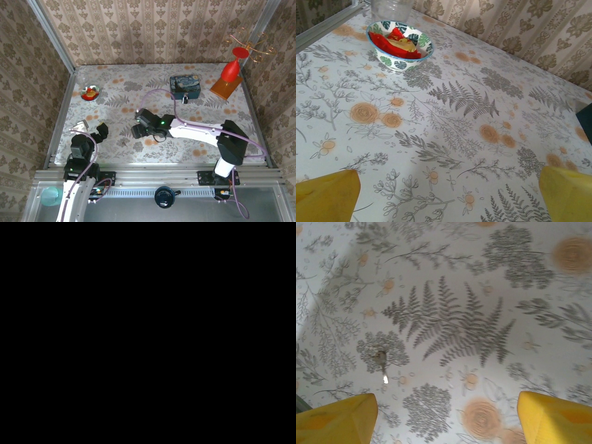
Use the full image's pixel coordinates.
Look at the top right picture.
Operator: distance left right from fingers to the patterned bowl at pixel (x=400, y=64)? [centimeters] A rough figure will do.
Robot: 8 cm to the left
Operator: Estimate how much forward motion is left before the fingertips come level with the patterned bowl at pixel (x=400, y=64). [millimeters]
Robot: 245 mm
